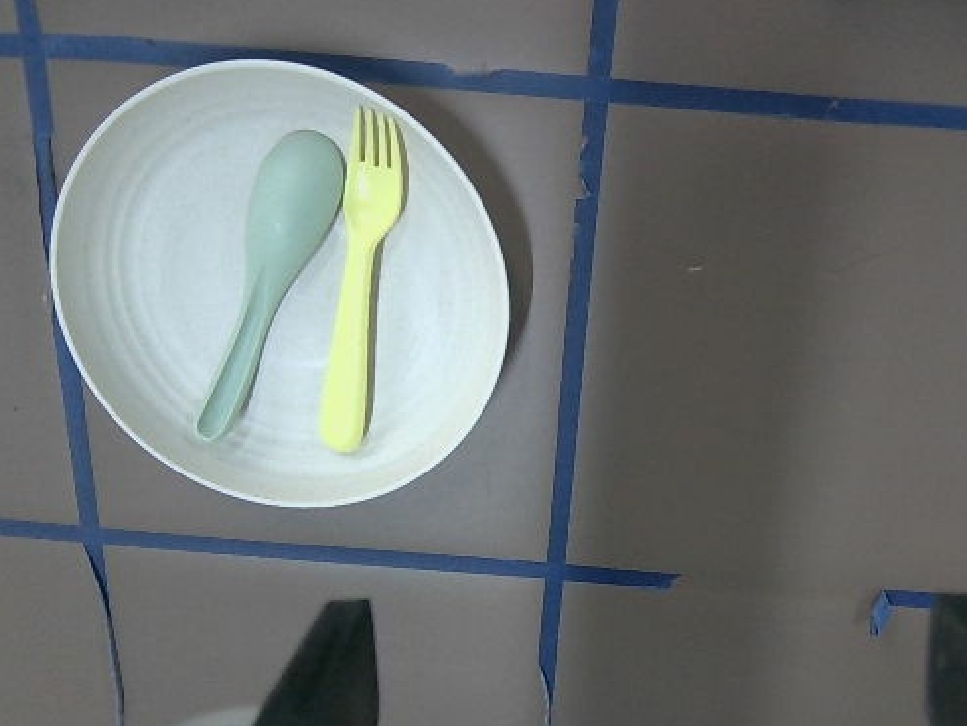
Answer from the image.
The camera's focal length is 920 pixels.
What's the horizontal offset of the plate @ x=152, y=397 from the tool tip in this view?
To be in line with the plate @ x=152, y=397, the fingertips should slide 21.5 cm to the left.

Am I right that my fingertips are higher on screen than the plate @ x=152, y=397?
No.

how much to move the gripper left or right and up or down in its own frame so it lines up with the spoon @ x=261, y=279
The alignment correction needed for the spoon @ x=261, y=279 in the gripper's frame is 16.0 cm to the left and 3.6 cm up.

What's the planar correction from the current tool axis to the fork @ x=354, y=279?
The in-plane displacement from the gripper axis to the fork @ x=354, y=279 amounts to 11.9 cm to the left and 3.6 cm up.

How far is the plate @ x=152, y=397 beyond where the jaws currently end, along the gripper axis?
In the pointing direction, the distance still to close between the jaws and the plate @ x=152, y=397 is 26.2 cm.

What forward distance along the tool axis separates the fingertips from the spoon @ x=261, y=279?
The spoon @ x=261, y=279 lies ahead of the gripper tips, along the gripper axis, by 25.9 cm.

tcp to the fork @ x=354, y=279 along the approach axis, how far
The forward distance from the fingertips along the gripper's pointing direction to the fork @ x=354, y=279 is 26.0 cm.

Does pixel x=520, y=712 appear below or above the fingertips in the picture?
In the picture, pixel x=520, y=712 is below the fingertips.

